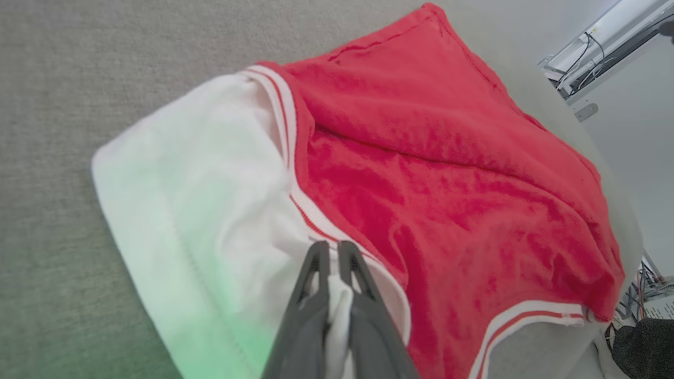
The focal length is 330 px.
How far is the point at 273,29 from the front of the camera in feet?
0.64

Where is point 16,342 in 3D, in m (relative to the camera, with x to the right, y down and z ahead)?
(-0.087, 0.042, 0.085)

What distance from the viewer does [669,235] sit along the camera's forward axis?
1128 millimetres

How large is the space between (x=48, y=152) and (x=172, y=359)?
0.08m

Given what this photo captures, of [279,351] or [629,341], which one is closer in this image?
[279,351]

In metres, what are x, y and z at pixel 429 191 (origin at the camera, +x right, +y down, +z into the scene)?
(0.052, 0.001, 0.187)

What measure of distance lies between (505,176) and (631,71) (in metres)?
1.38

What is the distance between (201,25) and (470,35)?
0.31m

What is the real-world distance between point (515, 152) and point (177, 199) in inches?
8.37

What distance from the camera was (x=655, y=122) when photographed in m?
1.12

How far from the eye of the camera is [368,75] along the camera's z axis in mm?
190

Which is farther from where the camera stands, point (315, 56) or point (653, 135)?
point (653, 135)

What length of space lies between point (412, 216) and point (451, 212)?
0.119 feet

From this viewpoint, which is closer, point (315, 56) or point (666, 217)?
point (315, 56)

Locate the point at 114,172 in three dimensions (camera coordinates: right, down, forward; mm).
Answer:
(-75, -6, 110)

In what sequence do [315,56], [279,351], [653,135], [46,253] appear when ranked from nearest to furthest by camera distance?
[279,351] < [46,253] < [315,56] < [653,135]

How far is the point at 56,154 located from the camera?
10.8 cm

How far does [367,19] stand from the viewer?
258mm

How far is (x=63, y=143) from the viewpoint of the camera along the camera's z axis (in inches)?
4.33

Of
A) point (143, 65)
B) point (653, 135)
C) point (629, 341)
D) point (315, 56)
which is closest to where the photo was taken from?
point (143, 65)

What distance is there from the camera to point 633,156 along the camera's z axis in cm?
117.7

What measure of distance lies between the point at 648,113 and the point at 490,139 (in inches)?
53.67

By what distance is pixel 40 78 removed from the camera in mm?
117
